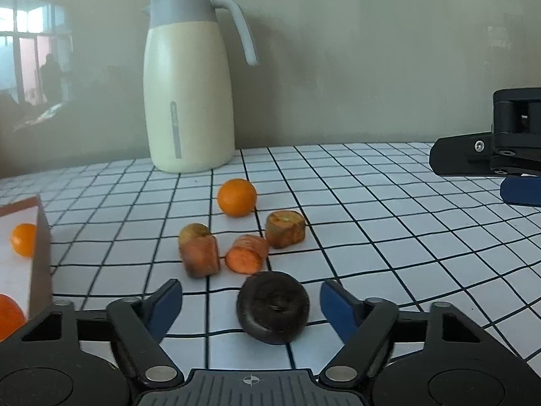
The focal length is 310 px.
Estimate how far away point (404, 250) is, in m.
0.239
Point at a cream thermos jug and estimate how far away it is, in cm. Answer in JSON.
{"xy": [188, 92], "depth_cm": 37.9}
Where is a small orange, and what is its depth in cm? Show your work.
Pixel: (236, 197)
Edge pixels: (216, 198), (257, 198)
Apparent size = 257 - 216 = 41 px
Physical size ≈ 4.0 cm
Distance = focal length * physical size / apparent size = 310 * 4.0 / 41 = 30.2 cm
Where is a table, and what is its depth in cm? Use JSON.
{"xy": [395, 223], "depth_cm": 27.8}
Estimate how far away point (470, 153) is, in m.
0.097
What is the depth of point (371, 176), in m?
0.389
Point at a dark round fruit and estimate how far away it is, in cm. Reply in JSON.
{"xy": [273, 307], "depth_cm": 16.1}
